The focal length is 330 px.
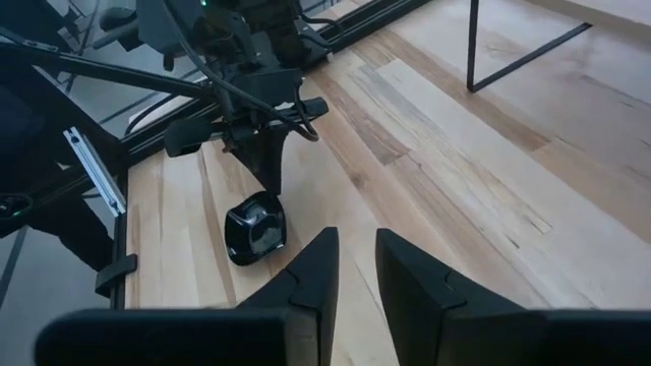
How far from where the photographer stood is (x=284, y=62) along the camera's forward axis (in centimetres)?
57.6

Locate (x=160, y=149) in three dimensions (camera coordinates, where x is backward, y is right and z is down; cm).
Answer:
(-58.8, -29.4, -6.1)

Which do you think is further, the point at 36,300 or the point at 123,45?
the point at 36,300

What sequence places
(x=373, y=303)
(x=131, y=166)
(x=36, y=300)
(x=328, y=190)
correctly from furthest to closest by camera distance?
(x=36, y=300) > (x=131, y=166) > (x=328, y=190) > (x=373, y=303)

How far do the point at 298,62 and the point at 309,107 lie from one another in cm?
23.7

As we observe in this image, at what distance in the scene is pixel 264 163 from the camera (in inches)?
14.46

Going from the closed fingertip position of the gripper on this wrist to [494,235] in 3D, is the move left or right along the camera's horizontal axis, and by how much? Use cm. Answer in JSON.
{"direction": "right", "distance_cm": 15.1}

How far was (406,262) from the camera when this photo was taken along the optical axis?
0.262ft

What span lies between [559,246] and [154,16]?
15.96 inches

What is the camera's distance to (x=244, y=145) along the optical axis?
0.35 metres

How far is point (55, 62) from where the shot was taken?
43.2cm

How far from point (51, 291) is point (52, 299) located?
2.06 inches

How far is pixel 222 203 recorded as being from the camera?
45.8 cm

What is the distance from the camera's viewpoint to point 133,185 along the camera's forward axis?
1.802 feet

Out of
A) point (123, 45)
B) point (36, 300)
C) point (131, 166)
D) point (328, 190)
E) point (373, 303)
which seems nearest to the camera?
point (373, 303)

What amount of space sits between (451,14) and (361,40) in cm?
15.4

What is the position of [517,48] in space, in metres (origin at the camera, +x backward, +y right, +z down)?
(-0.456, 0.265, -0.188)

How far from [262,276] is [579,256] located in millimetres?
302

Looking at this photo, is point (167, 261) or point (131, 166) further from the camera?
point (131, 166)

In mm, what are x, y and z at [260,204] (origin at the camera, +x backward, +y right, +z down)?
(-380, -74, 24)

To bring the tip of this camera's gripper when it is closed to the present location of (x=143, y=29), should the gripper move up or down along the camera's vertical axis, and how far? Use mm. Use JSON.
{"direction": "up", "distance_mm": 152}

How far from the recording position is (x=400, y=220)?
0.36 meters

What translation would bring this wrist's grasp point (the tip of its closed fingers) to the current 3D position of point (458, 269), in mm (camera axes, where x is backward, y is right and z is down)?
(-198, 113, 61)

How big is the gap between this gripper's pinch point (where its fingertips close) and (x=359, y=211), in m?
0.27

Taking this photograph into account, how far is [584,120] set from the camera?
0.36 metres

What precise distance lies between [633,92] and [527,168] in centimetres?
15.0

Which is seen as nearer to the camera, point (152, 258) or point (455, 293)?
point (455, 293)
